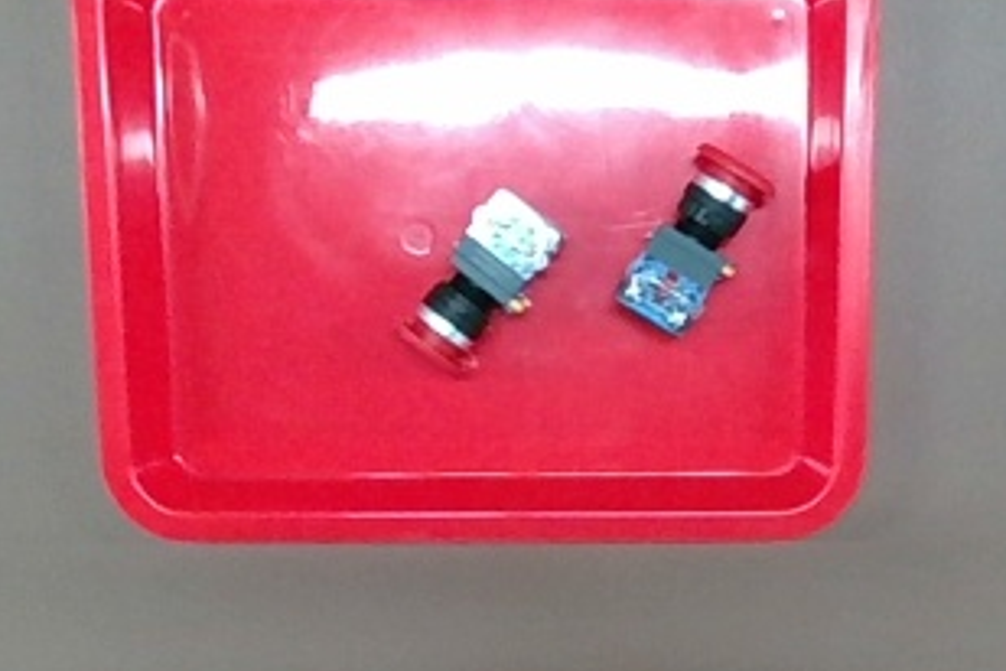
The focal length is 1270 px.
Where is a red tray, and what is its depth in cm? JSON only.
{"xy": [275, 327], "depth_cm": 56.7}
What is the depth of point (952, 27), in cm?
55.0
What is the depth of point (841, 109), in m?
0.530
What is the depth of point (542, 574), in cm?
58.7
